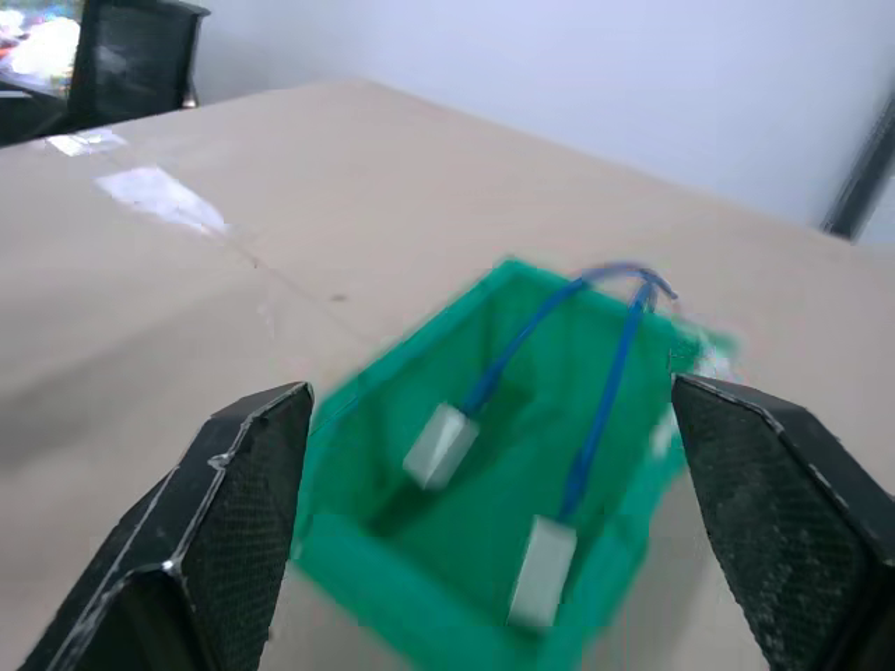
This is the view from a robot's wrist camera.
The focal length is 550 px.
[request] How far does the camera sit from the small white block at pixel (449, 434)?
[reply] 227mm.
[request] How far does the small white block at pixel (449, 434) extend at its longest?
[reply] 34mm.
